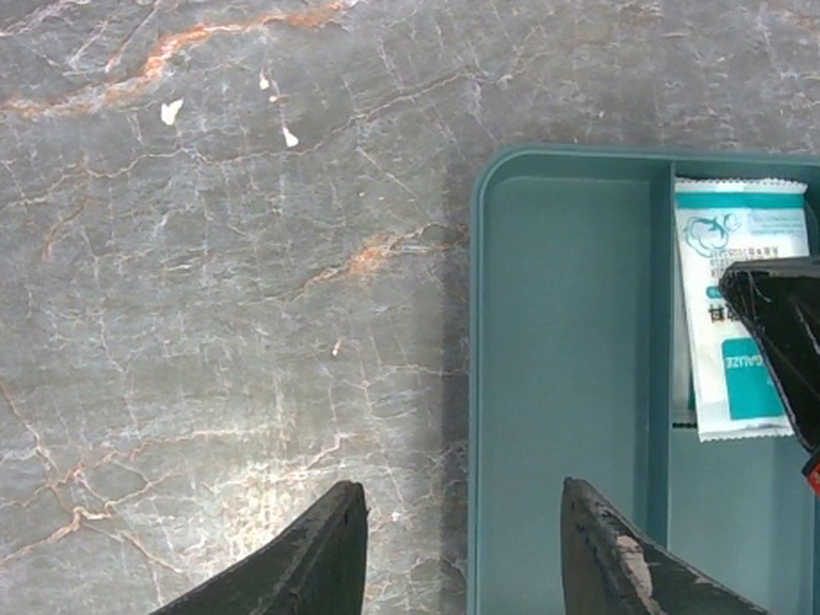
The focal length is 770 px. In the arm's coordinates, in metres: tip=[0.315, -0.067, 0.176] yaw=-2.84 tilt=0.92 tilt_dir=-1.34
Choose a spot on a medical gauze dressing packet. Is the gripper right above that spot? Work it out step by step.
Medical gauze dressing packet: at (739, 217)
Going straight down, the gripper lands at: (430, 460)
Error right in the image ≈ 0.124 m
Error up in the image ≈ 0.096 m
Image right, in the arm's axes = (cos(yaw), sin(yaw)) = (cos(-2.84), sin(-2.84)) = (-0.955, -0.297)
Image up, in the arm's axes = (-sin(yaw), cos(yaw)) = (0.297, -0.955)
Move = error right × image right + error up × image up = 0.124 × (-0.955, -0.297) + 0.096 × (0.297, -0.955) = (-0.090, -0.129) m
Target = tip + move = (0.315, -0.067) + (-0.090, -0.129) = (0.225, -0.196) m
Distance to move = √((-0.090)² + (-0.129)²) = 0.157 m
Lined up (within 0.02 m)? 0.157 ≥ 0.02, so no
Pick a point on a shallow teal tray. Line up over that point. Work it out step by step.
Shallow teal tray: at (577, 345)
Going straight down, the gripper lands at: (430, 460)
Error right in the image ≈ 0.061 m
Error up in the image ≈ 0.047 m
Image right, in the arm's axes = (cos(yaw), sin(yaw)) = (cos(-2.84), sin(-2.84)) = (-0.955, -0.297)
Image up, in the arm's axes = (-sin(yaw), cos(yaw)) = (0.297, -0.955)
Move = error right × image right + error up × image up = 0.061 × (-0.955, -0.297) + 0.047 × (0.297, -0.955) = (-0.044, -0.063) m
Target = tip + move = (0.315, -0.067) + (-0.044, -0.063) = (0.271, -0.130) m
Distance to move = √((-0.044)² + (-0.063)²) = 0.077 m
Lined up to begin with (within 0.02 m)? 0.077 ≥ 0.02, so no
